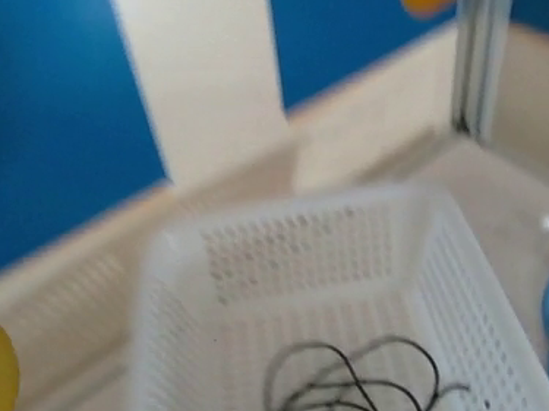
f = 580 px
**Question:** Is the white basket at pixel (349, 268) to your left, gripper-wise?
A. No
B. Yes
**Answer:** A.

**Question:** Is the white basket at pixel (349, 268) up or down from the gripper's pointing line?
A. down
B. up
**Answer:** A.

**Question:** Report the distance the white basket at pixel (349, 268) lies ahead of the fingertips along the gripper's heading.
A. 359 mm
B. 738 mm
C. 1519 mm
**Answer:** A.

